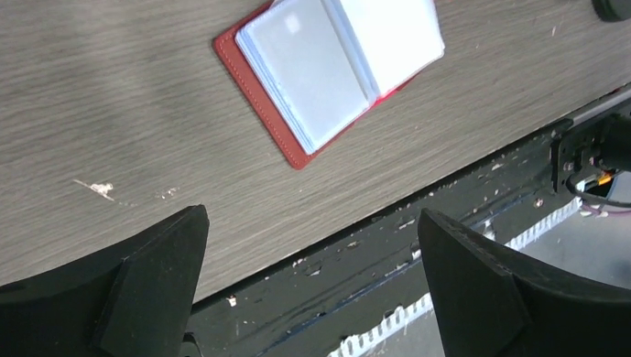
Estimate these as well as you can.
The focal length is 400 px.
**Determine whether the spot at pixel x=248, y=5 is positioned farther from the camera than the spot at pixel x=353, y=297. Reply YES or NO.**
NO

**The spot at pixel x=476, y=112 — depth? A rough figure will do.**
0.36 m

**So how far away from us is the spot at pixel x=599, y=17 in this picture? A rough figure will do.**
0.42 m

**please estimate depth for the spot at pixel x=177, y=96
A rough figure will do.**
0.23 m

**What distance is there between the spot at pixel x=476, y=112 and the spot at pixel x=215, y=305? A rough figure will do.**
0.28 m

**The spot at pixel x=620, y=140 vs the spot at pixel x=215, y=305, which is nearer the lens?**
the spot at pixel x=215, y=305

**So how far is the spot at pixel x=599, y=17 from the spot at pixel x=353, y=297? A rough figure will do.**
0.40 m

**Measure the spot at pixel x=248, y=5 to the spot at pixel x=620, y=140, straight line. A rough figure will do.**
0.44 m

